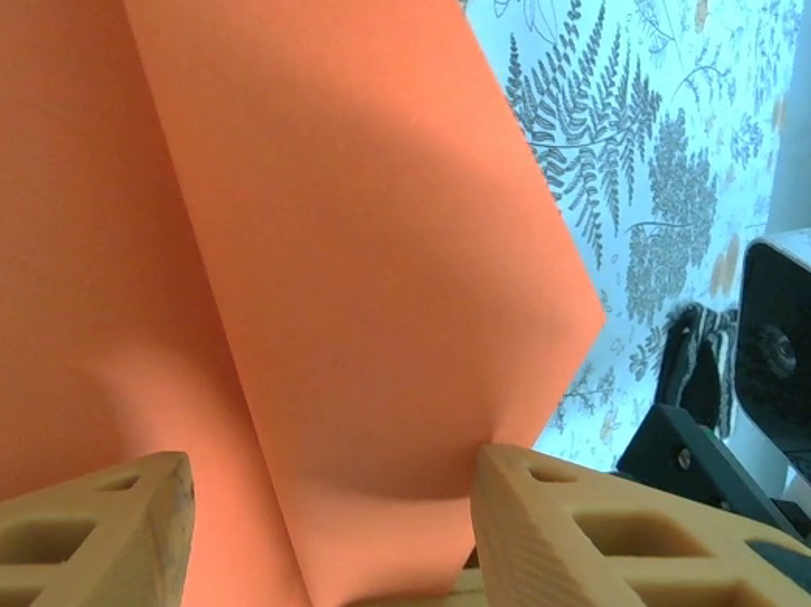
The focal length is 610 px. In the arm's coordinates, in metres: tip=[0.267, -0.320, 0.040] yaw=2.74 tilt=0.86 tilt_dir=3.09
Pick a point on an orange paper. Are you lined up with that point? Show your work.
Orange paper: at (311, 281)
Where the gripper would land if lowered vertically: (301, 463)
Offset right in the picture ≈ -0.003 m
Offset up in the picture ≈ 0.031 m
Picture right, in the arm's axes = (cos(yaw), sin(yaw)) = (cos(2.74), sin(2.74)) = (-0.920, 0.391)
Picture up, in the arm's axes = (-sin(yaw), cos(yaw)) = (-0.391, -0.920)
Move = offset right × picture right + offset up × picture up = -0.003 × (-0.920, 0.391) + 0.031 × (-0.391, -0.920) = (-0.009, -0.030) m
New position = tip + move = (0.267, -0.320) + (-0.009, -0.030) = (0.258, -0.350) m
Length of the move = √((-0.009)² + (-0.030)²) = 0.031 m
Lined up (within 0.02 m)? 0.031 ≥ 0.02, so no
